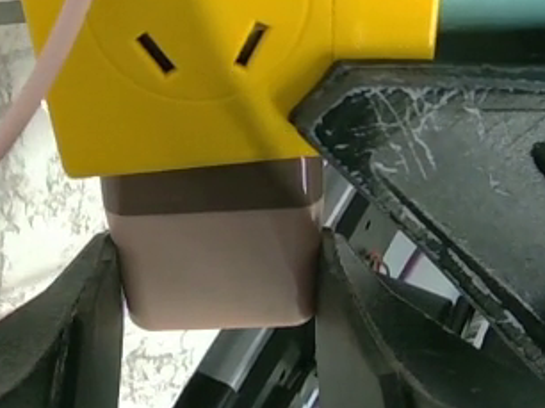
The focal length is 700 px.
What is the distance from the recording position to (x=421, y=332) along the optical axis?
9.4cm

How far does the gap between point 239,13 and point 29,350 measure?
0.052 m

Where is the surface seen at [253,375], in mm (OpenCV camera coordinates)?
(-10, 82, 341)

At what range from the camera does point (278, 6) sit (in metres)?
0.094

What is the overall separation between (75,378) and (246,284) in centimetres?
4.6

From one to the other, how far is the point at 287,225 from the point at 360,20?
0.148ft

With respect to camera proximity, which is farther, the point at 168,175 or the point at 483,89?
the point at 168,175

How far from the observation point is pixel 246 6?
0.094 meters

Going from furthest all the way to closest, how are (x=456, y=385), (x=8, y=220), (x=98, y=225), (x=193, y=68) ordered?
(x=98, y=225), (x=8, y=220), (x=193, y=68), (x=456, y=385)

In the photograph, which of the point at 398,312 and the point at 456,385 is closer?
the point at 456,385

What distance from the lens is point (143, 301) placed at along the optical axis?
0.138 meters

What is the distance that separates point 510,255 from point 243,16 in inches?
2.37

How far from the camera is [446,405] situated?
6.5 cm

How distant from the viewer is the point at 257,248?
132 millimetres

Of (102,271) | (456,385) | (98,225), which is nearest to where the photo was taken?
(456,385)

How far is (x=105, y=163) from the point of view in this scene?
4.29 inches

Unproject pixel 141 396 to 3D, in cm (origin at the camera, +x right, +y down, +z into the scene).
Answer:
(-5.0, 7.2, 26.4)

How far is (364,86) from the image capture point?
9.8cm

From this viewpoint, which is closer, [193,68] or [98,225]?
[193,68]

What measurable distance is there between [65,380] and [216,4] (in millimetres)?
54

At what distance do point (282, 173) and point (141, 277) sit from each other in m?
0.035

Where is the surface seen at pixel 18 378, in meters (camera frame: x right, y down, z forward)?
(-0.027, 0.019, 0.075)

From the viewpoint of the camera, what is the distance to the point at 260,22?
0.314ft
